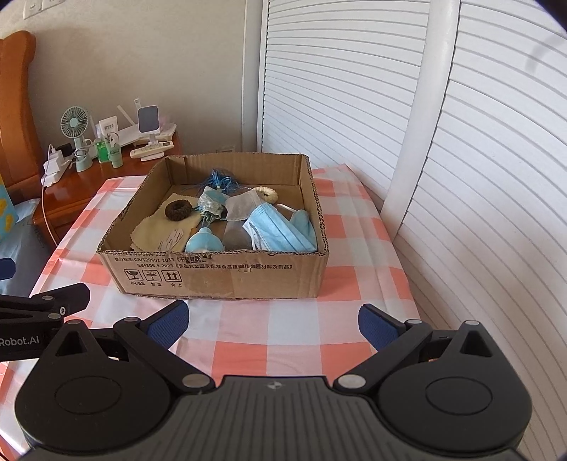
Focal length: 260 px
Q1. From the camera's point of view, which is nearer: the point at 453,274 or the point at 165,51?
A1. the point at 453,274

Q2. How far does the point at 208,219 lie from the point of view of this shot, in m?
A2. 0.370 m

Q3. Depth of the point at 104,206 from the viewer, in m?
A3. 0.437 m

Q4. Distance of the point at 428,348 from the lens, in m?
A4. 0.074 m

Q5. the camera and the point at 434,253 more than 0.6 m apart?
A5. no

Q6. Depth reading at the point at 382,133, in m?
A6. 0.443 m

